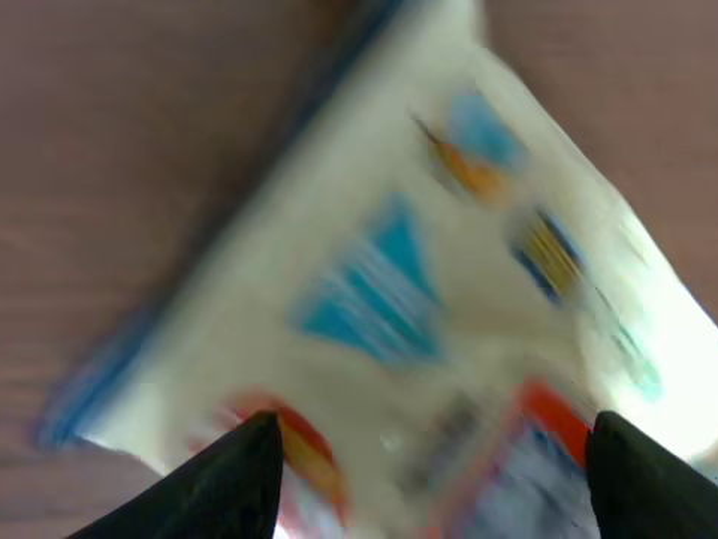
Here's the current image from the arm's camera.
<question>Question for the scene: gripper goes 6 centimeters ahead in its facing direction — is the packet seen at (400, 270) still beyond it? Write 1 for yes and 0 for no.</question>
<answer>0</answer>
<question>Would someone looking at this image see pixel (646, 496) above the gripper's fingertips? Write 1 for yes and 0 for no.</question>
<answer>0</answer>
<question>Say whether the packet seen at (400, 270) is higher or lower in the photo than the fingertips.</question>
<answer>higher</answer>
